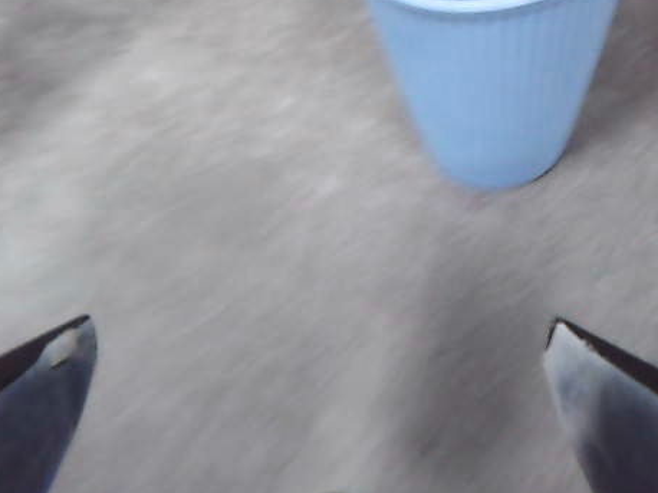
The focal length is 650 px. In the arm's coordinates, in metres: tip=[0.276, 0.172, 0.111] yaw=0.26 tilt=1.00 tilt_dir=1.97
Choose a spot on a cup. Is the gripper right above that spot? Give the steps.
Cup: pixel (497, 7)
Spot straight below the gripper: (383, 458)
Offset right in the image ≈ 0.045 m
Offset up in the image ≈ 0.077 m
Image right, in the arm's axes = (cos(yaw), sin(yaw)) = (cos(0.26), sin(0.26)) = (0.966, 0.257)
Image up, in the arm's axes = (-sin(yaw), cos(yaw)) = (-0.257, 0.966)
Move = offset right * image right + offset up * image up = 0.045 * (0.966, 0.257) + 0.077 * (-0.257, 0.966) = (0.024, 0.086) m
New position = tip + move = (0.276, 0.172) + (0.024, 0.086) = (0.300, 0.258) m
Length of the move = sqrt(0.024^2 + 0.086^2) = 0.089 m
Lined up (within 0.02 m)? 0.089 >= 0.02, so no
